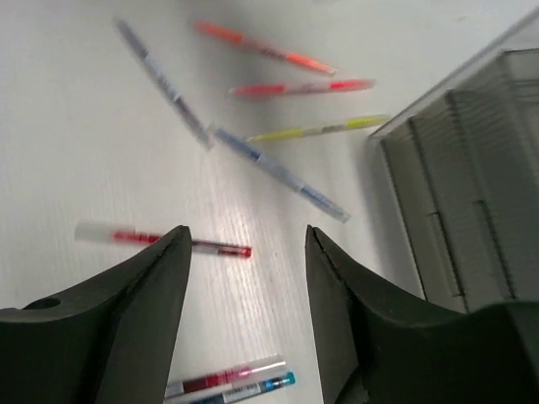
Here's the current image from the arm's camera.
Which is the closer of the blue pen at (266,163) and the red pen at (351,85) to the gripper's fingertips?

blue pen

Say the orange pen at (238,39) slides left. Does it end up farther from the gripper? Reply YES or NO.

YES

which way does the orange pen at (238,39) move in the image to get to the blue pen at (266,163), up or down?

down

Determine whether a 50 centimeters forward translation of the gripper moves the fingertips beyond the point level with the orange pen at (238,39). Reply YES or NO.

YES

